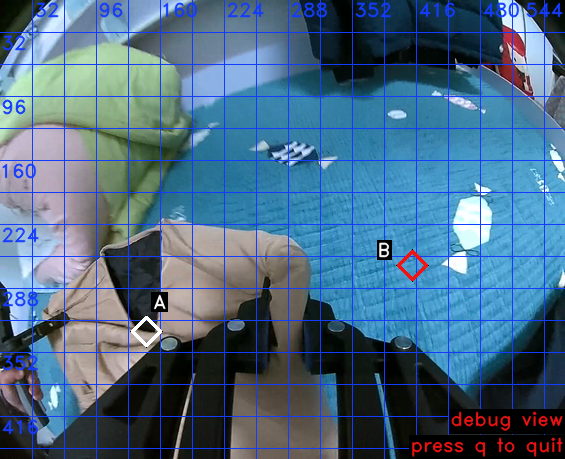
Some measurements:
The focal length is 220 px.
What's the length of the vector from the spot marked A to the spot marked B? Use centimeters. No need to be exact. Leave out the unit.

30

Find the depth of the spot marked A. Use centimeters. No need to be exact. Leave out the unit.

16

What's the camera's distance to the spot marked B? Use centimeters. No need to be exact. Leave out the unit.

24

